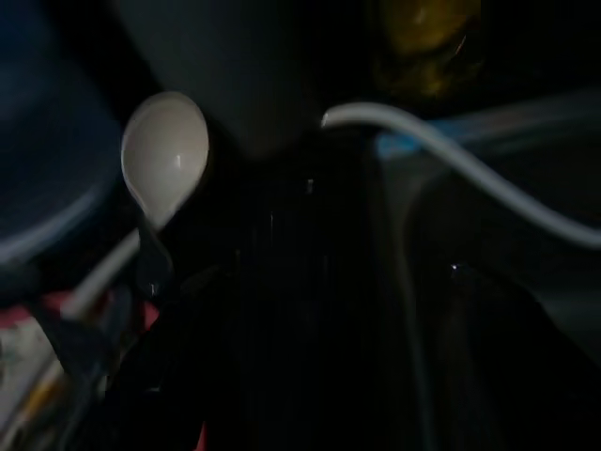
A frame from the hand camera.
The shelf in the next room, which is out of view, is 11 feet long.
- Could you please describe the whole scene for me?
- This is a very dark, slightly blurry view of what looks like a cluttered surface. A pale spoon or ladle with a long handle is on the left, and a thin, pale curved object stretches across the upper right. There is also a yellowish, shiny object at the top, a rounded bluish shape on the left, and dark gripper-like shapes near the bottom.
- I need to know: is the spot at <38, 420> nearer the camera than the white spoon at <165, 149> is?
- yes
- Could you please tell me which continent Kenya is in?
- Kenya is in Africa.
- Camera-to-spot at <406, 274> range?
- about 235 millimetres
- For my depth test, please say which of the spot at <164, 53> and the spot at <112, 209> is the farther object.
- the spot at <112, 209>
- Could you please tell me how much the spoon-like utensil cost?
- I'm sorry, but the photo can't show what the utensil cost.
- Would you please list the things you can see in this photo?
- I can see a pale spoon or ladle, a pale curved tube-like object, a yellowish shiny object, a rounded bluish shape, something with red edges, and dark gripper-like shapes.
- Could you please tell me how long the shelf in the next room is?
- The shelf in the next room is 11 feet long.
